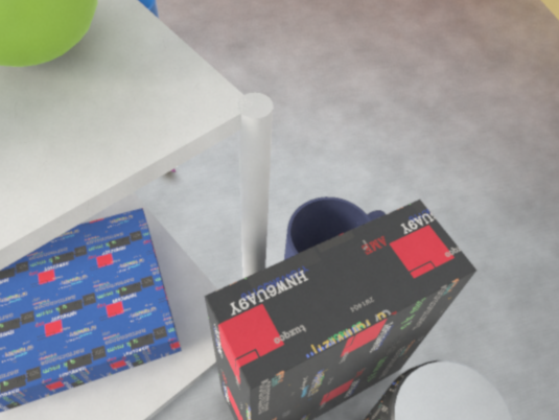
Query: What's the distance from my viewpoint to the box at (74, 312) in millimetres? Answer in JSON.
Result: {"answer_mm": 465}
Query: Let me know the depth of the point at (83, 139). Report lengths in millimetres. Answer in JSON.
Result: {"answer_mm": 233}
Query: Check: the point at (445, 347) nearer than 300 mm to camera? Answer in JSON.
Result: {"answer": false}
